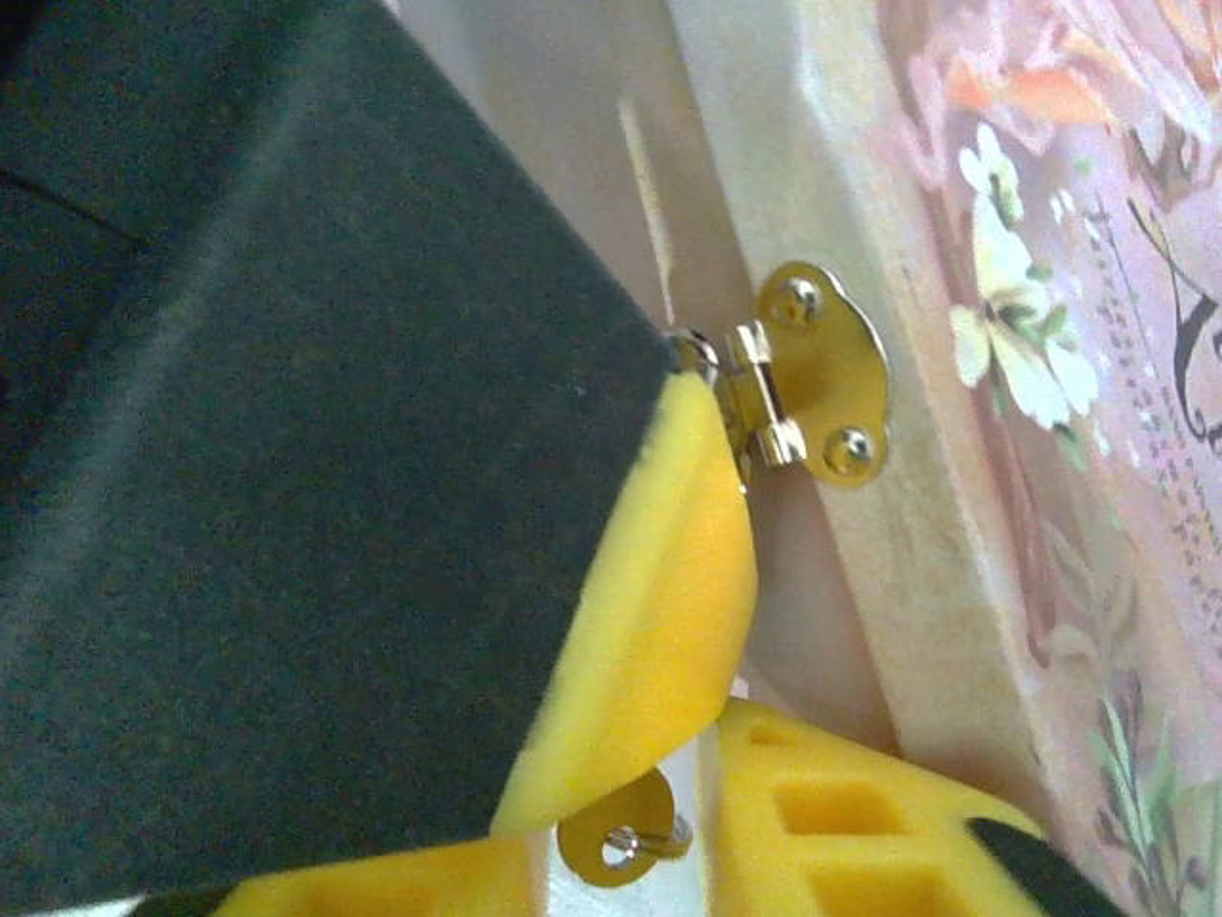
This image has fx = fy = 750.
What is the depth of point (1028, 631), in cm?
7.5
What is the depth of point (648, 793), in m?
0.080
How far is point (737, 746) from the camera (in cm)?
7.8
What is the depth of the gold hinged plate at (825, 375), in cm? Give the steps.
Physical span ≈ 2.1 cm
Opposite edges: (756, 308), (854, 485)
Span in the image = sqrt((854 - 756)^2 + (485 - 308)^2) = 202 px
Depth = focal length * physical span / span in the image = 750 * 2.1 / 202 = 7.8 cm
